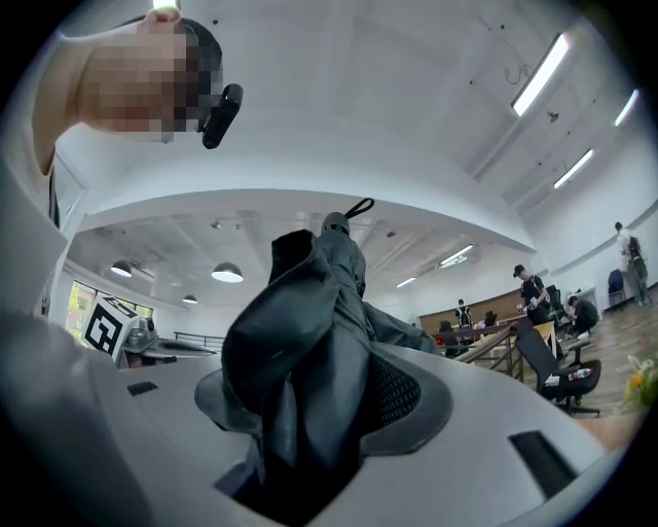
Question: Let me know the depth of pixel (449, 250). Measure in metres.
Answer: I'd say 4.588 m.

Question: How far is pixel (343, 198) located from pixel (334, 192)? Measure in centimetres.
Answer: roughly 8.0 cm

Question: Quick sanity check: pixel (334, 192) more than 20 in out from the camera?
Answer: yes

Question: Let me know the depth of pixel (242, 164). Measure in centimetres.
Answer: Estimated at 99.7 cm.

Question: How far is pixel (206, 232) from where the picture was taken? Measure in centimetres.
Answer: 329.9 cm or so.

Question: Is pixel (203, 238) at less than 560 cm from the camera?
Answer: yes

